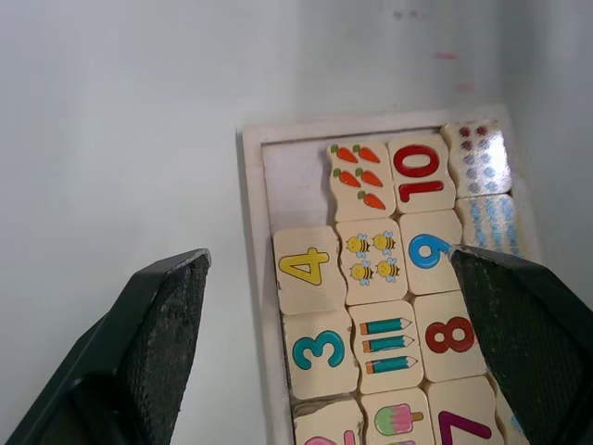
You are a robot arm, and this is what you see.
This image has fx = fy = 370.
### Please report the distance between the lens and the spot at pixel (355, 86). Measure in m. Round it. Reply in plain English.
Estimated at 0.17 metres.

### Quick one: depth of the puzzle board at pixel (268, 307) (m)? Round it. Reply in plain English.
Roughly 0.15 metres.

